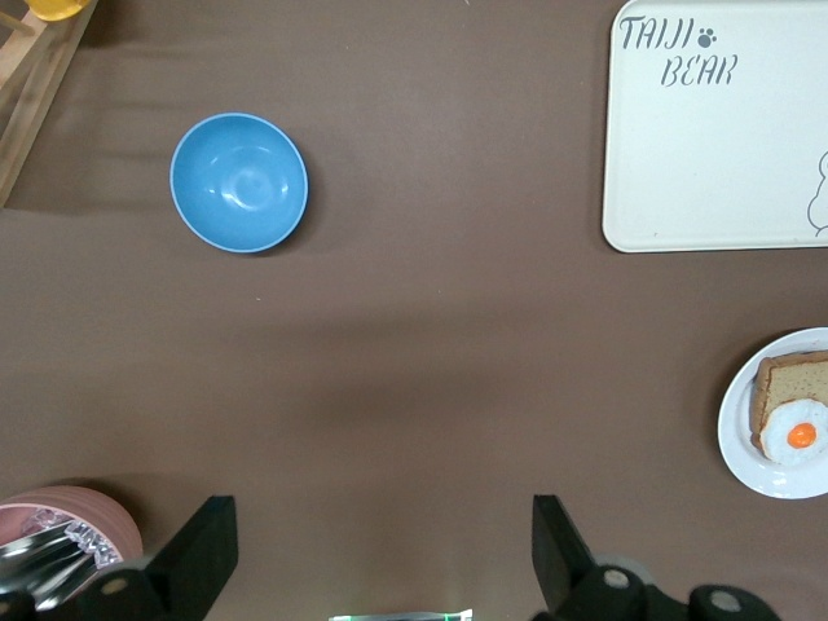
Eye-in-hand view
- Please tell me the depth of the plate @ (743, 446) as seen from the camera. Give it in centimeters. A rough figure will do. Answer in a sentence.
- The distance between the lens and the plate @ (743, 446) is 62 cm.
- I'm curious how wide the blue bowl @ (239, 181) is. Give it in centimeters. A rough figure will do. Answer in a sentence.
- The estimated width of the blue bowl @ (239, 181) is 13 cm.
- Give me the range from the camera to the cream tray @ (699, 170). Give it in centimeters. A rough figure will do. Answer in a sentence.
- From the lens, the cream tray @ (699, 170) is about 56 cm away.
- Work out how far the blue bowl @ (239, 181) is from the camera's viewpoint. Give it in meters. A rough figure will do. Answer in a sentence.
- The distance from the camera to the blue bowl @ (239, 181) is 0.53 m.
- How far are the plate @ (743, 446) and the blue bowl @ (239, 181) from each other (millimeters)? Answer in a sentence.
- The plate @ (743, 446) and the blue bowl @ (239, 181) sit about 671 mm from each other.
